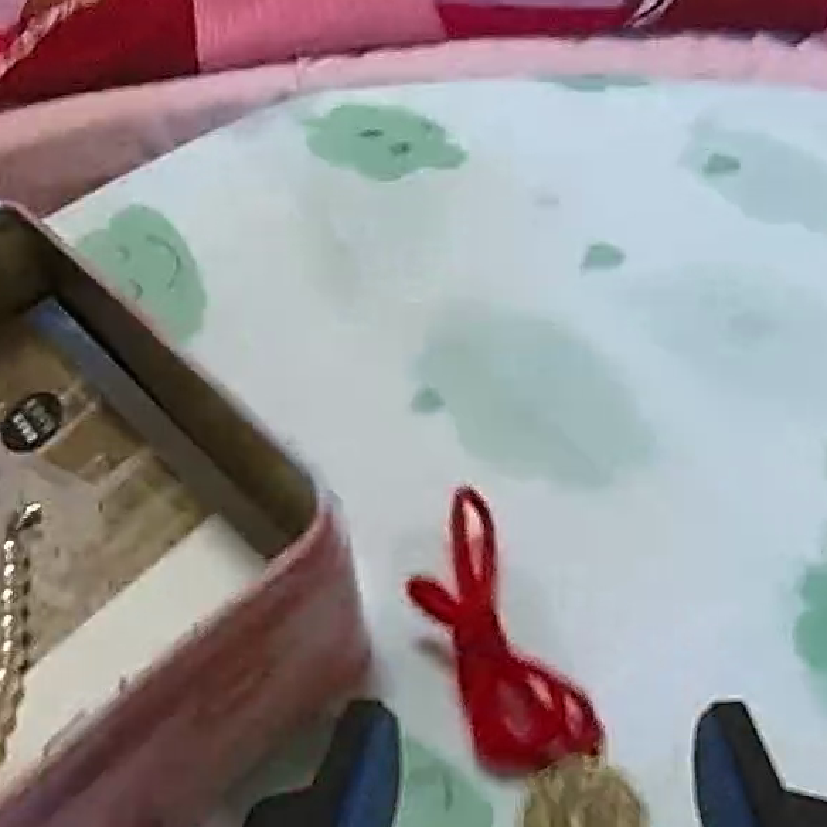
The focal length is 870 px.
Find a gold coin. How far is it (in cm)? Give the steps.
Pixel: (578, 820)
Endpoints: (518, 822), (646, 822)
Apparent span = 646 - 518 = 128 px
Actual span ≈ 2.3 cm
Depth = focal length × actual span / apparent span = 870 × 2.3 / 128 = 15.6 cm
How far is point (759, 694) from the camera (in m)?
0.160
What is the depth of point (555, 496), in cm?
18.9
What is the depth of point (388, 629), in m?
0.171
